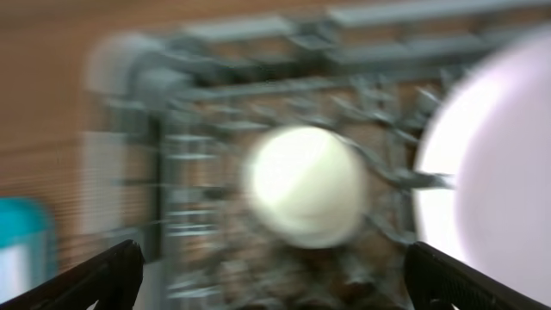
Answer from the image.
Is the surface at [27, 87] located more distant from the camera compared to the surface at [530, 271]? yes
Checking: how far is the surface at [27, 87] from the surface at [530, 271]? 19.8 inches
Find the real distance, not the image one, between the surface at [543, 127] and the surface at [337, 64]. 5.5 inches
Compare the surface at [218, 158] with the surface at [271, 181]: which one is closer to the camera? the surface at [271, 181]
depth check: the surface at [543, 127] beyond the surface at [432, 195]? no
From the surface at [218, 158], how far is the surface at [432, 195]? 7.3 inches
